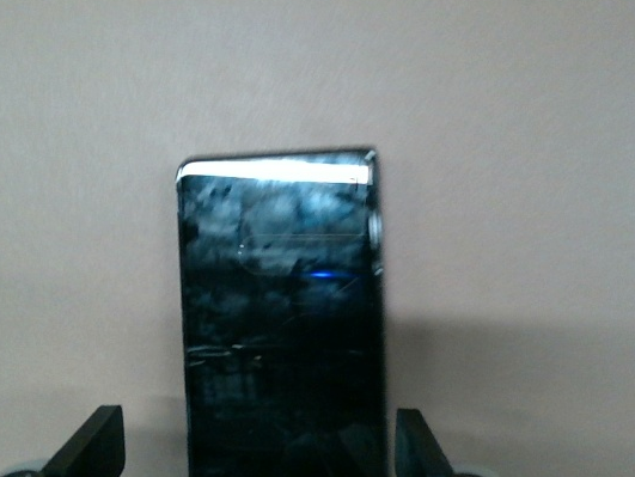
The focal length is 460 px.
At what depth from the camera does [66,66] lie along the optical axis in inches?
6.89

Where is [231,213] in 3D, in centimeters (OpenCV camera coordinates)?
(-3.1, -0.9, 16.6)

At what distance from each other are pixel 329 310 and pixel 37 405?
12.2cm

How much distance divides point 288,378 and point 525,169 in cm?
11.3

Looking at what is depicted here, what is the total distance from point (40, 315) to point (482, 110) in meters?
0.18

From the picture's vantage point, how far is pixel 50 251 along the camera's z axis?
0.571ft

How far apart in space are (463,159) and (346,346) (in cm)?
7.9

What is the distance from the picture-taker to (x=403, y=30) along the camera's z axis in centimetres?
17.2

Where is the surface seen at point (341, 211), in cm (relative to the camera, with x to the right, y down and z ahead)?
(0.8, -1.0, 16.4)

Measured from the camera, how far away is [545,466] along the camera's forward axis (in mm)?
168

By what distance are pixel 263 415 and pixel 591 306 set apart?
0.12m

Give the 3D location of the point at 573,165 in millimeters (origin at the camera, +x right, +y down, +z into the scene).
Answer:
(91, -26, 169)

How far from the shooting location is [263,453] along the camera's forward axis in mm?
162

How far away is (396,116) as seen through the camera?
6.74 inches

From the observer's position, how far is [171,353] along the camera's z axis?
0.564 ft

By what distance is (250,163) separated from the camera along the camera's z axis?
0.546ft

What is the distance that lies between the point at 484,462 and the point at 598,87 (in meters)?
0.14

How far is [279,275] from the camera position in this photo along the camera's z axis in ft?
0.54
